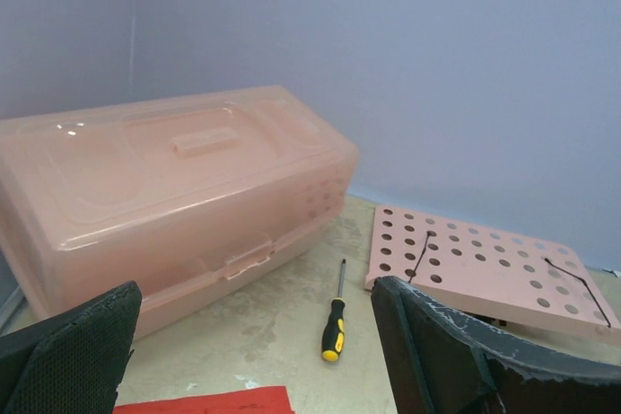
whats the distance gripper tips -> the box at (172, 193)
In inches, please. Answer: 9.8
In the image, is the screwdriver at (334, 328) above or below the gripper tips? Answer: below
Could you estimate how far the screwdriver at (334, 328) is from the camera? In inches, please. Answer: 21.0
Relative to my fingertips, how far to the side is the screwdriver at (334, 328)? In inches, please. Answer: right by 3.1
